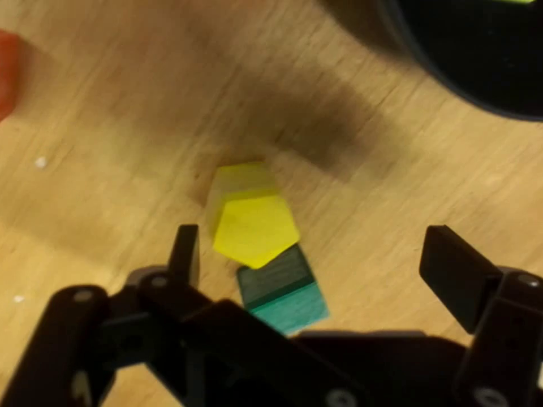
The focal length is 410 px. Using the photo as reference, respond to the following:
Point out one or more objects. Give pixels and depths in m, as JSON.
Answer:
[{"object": "yellow five-sided block", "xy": [255, 229], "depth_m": 0.183}, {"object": "green block", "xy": [284, 294], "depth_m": 0.211}]

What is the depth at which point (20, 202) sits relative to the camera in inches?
7.70

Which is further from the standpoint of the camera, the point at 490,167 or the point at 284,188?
the point at 490,167

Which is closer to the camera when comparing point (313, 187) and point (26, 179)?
point (26, 179)

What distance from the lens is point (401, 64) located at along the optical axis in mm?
205

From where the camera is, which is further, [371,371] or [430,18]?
[430,18]

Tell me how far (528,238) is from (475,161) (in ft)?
0.255

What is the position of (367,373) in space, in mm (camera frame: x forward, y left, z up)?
(85, -19, -34)

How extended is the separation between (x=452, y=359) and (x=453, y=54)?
0.132 meters

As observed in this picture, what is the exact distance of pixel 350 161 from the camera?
0.224 meters

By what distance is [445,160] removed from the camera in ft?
0.777

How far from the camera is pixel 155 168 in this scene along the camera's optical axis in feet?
0.664

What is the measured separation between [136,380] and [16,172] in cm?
15.7

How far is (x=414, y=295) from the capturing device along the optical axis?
28.3cm

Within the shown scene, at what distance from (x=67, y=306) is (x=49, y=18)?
126mm

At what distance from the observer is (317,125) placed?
0.210 metres

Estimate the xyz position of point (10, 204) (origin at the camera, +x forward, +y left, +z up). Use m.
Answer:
(0.195, 0.128, -0.001)

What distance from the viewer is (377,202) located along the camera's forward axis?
241 mm
